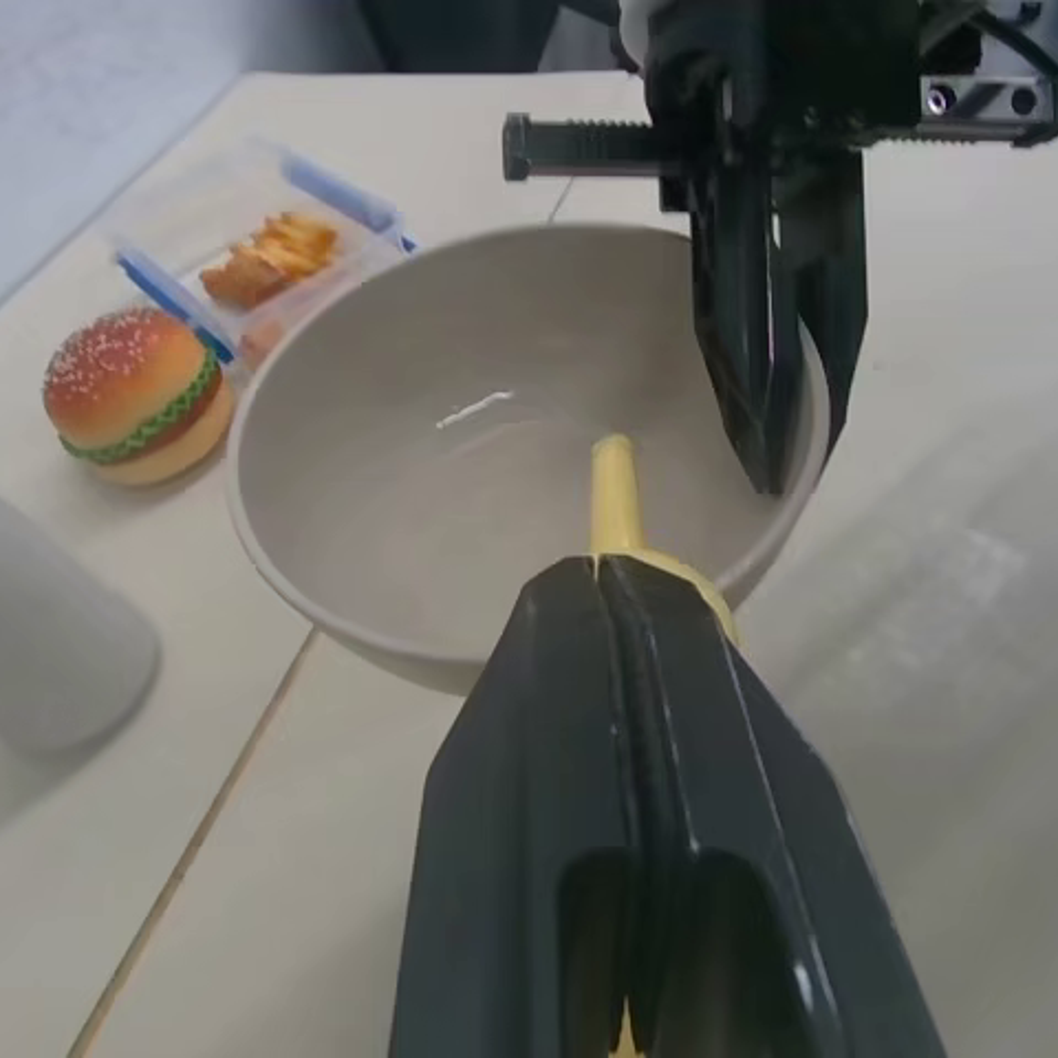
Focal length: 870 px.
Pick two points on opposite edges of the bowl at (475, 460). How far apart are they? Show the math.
True span ≈ 12.5 cm
Edges: (240, 533), (815, 356)
Span in the image = √((815 − 240)² + (533 − 356)²) = 602 px
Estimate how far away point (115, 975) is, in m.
0.315
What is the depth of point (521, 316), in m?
0.227
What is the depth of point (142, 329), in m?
0.444
